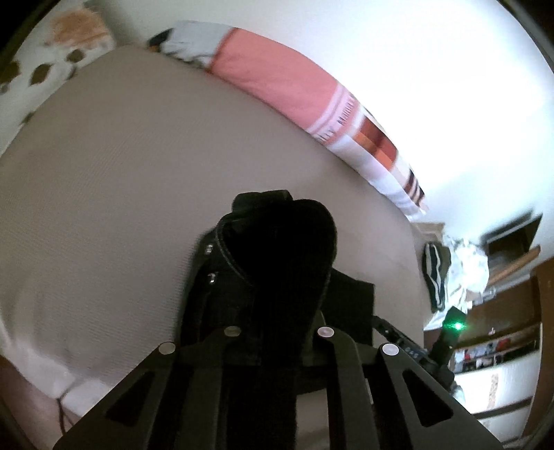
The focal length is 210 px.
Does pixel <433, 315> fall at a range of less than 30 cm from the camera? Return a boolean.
False

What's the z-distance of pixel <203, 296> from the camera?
Around 20.8 cm.

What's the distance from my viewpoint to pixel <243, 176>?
Around 33.6 cm.

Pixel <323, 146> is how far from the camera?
Around 55.1 cm.

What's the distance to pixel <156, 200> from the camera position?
Around 23.5 cm.

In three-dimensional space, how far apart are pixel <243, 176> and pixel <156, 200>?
Around 14.8 cm.

